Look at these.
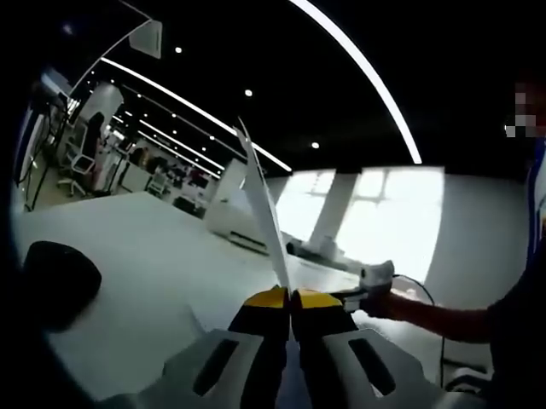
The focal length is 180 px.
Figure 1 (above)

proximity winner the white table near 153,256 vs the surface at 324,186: The white table near 153,256.
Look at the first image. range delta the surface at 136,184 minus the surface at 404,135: 2.04 metres.
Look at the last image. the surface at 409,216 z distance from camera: 2.30 metres.
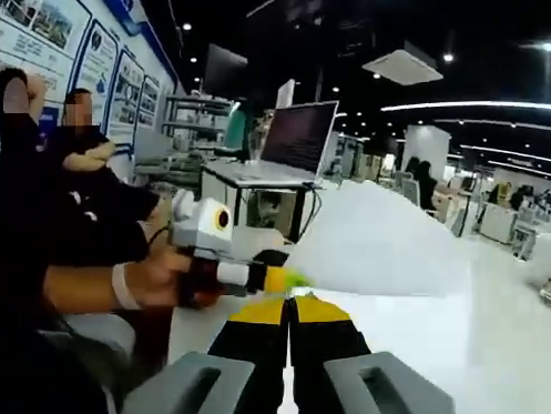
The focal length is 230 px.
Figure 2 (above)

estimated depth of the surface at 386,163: 4.28 metres.
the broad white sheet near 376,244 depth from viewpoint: 0.25 metres.
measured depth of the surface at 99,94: 1.54 metres.
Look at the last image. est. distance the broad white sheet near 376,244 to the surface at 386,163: 4.64 metres.
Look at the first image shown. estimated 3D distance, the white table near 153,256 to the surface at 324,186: 4.02 metres.
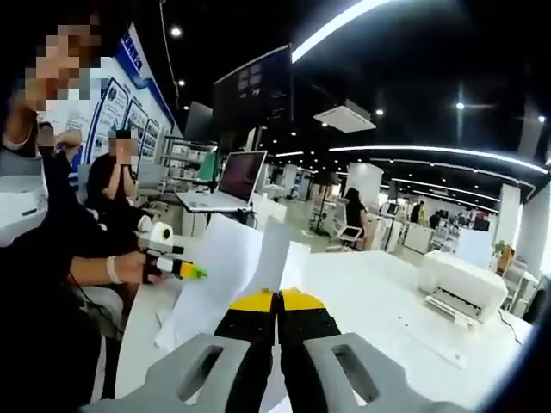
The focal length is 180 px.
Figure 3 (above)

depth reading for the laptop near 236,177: 0.85 metres.
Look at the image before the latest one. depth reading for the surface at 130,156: 2.81 metres.
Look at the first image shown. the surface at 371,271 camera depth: 0.36 metres.
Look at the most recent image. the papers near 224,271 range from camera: 0.31 metres.
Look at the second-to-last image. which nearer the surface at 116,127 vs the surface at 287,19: The surface at 287,19.
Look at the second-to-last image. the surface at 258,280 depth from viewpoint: 0.24 metres.
